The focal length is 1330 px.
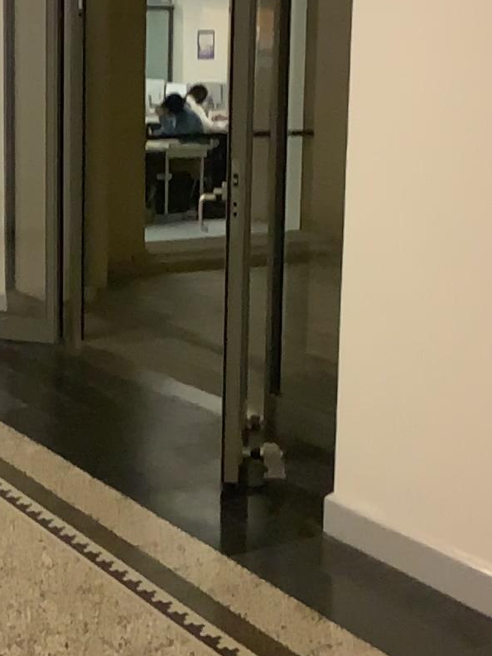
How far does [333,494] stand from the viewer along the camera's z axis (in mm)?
4377

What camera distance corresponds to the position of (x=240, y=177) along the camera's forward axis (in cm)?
445

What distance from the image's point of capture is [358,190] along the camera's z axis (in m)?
4.05

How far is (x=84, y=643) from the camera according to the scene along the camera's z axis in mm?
3504

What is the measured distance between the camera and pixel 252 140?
14.6ft

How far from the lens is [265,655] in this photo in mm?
3496

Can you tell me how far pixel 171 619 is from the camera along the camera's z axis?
145 inches

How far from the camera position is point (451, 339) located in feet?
12.6

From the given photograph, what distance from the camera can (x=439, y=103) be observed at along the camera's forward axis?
3780 millimetres

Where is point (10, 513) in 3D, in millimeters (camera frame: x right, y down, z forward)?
(-780, 612, 4399)

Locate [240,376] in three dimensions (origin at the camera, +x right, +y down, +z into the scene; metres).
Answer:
(-0.02, 0.17, 4.60)
